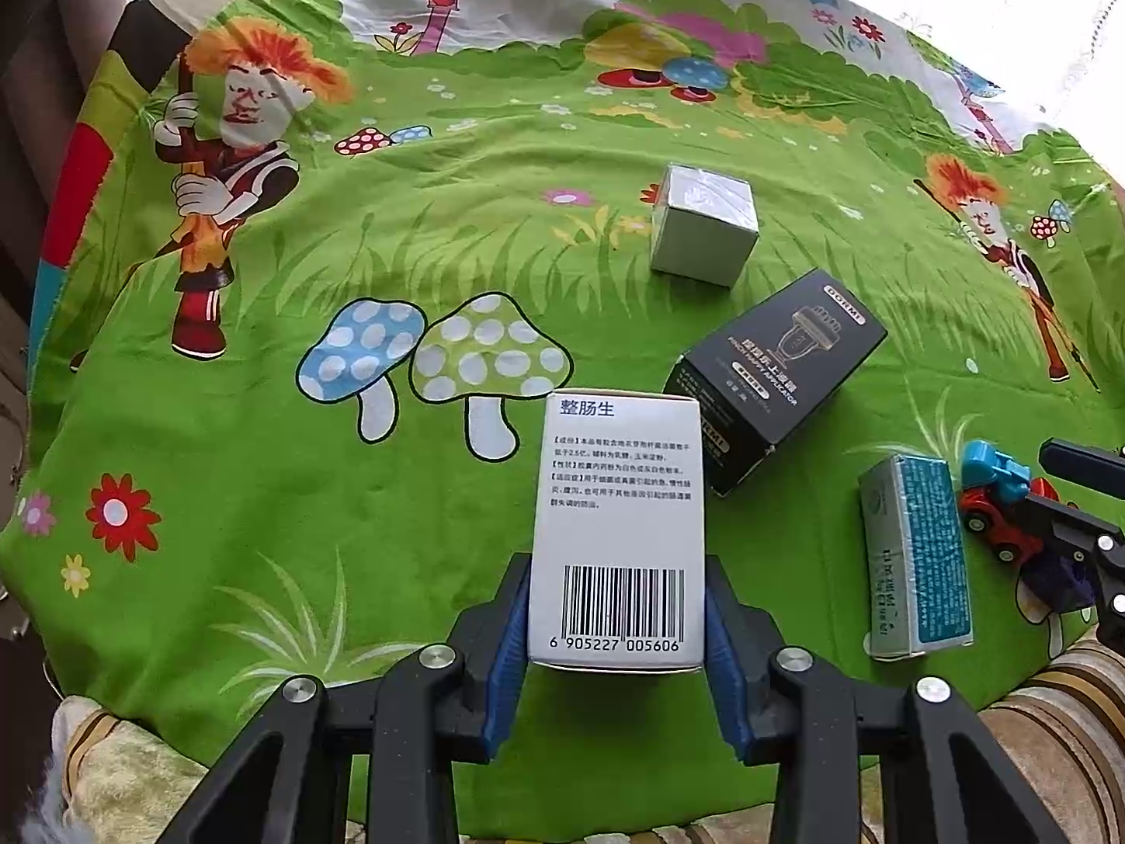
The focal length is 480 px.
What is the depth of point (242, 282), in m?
0.158
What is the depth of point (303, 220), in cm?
18.2
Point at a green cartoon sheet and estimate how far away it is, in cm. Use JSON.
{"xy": [411, 130], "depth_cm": 24.1}
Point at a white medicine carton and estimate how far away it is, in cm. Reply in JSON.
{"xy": [619, 512], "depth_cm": 10.9}
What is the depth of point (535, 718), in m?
0.119
